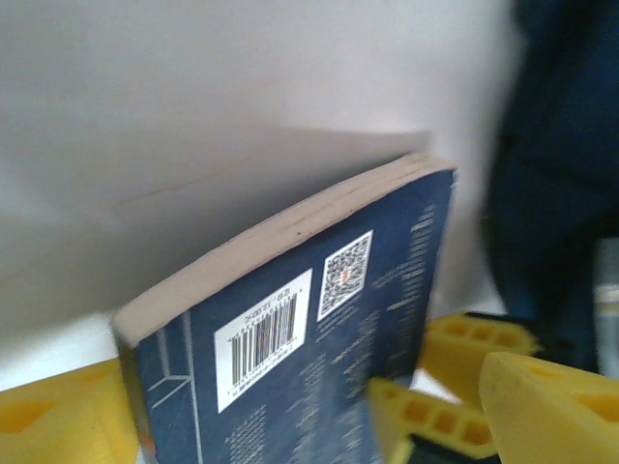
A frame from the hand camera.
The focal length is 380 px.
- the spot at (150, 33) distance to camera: 88 mm.
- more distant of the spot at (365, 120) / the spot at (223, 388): The spot at (365, 120).
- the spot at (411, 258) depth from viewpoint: 150 mm.
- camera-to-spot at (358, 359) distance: 153 mm.
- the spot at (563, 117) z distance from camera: 167 mm.
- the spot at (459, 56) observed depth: 154 mm.
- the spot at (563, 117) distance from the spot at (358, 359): 139 mm.
